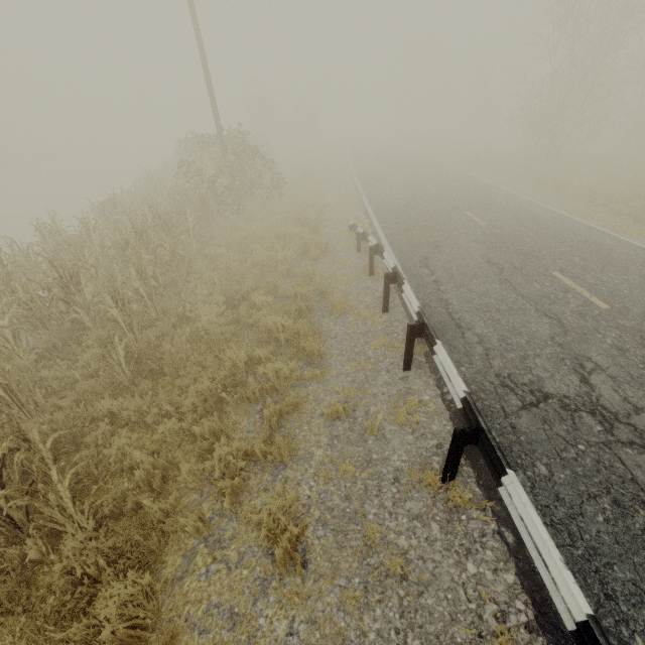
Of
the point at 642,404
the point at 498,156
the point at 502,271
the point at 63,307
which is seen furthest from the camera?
the point at 498,156

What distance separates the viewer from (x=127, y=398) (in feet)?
17.3

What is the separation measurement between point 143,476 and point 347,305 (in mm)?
5147

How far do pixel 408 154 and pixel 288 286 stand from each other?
90.9 ft

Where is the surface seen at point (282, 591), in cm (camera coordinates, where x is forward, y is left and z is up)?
(301, 37, -251)

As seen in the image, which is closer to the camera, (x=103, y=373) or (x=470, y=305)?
(x=103, y=373)

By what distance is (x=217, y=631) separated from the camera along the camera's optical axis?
2914 mm

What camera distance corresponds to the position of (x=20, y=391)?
4.84m

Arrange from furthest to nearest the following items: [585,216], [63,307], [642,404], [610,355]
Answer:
[585,216] > [63,307] > [610,355] > [642,404]

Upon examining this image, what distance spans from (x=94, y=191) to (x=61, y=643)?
30540mm

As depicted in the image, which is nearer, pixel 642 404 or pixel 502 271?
pixel 642 404

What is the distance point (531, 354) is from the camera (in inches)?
217

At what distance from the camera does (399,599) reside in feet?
9.95

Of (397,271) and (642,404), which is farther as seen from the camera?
(397,271)

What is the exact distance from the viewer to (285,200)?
16.1m

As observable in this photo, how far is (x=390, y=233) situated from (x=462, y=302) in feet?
17.1

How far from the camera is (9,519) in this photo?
3.55m

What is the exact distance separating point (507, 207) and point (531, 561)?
44.7ft

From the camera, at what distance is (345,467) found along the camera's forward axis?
4.03 meters

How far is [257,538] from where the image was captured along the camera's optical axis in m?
3.53
